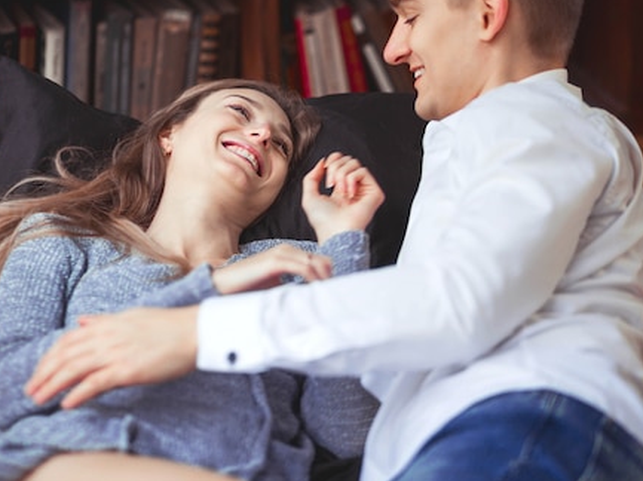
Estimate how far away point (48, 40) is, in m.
2.877
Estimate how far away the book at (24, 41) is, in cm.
284.8
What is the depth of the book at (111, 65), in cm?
290.6
